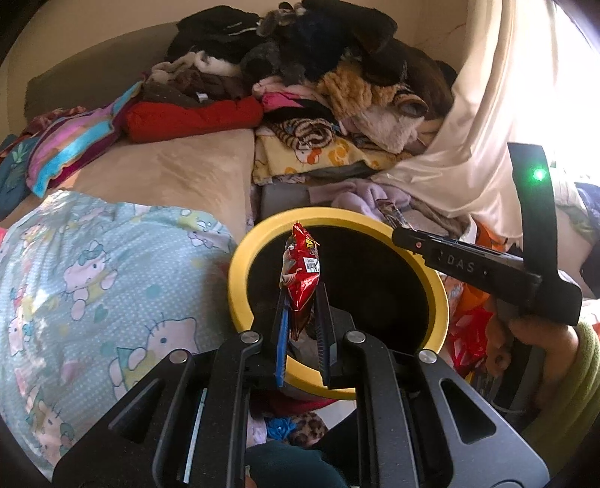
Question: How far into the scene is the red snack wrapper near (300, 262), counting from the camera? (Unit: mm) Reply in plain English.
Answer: The estimated depth of the red snack wrapper near (300, 262) from the camera is 116 mm.

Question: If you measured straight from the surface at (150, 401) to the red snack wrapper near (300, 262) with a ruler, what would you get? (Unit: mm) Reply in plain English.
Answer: In the real scene, the surface at (150, 401) and the red snack wrapper near (300, 262) are separated by 91 mm, point to point.

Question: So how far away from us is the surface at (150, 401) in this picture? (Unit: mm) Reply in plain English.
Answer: Along the camera's viewing axis, the surface at (150, 401) is 45 mm out.

